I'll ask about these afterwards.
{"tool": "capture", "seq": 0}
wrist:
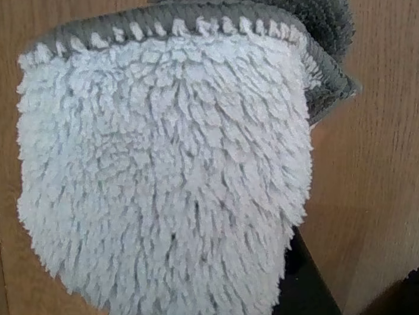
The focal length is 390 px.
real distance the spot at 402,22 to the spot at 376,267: 12.6 inches
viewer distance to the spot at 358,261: 21.6 inches
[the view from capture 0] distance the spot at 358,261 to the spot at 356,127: 7.6 inches
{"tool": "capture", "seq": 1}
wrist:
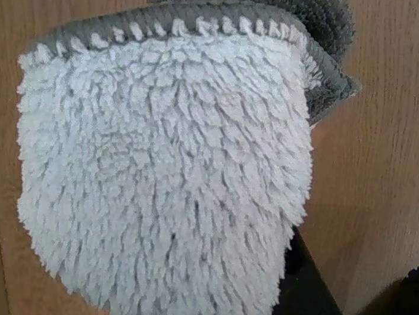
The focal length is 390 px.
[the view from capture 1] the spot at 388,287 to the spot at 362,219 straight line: 4.9 inches
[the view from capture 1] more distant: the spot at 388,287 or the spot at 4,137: the spot at 388,287
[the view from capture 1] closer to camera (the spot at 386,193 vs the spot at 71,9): the spot at 71,9
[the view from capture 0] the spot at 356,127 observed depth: 18.9 inches
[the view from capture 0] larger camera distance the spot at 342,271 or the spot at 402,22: the spot at 342,271
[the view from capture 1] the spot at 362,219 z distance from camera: 20.7 inches
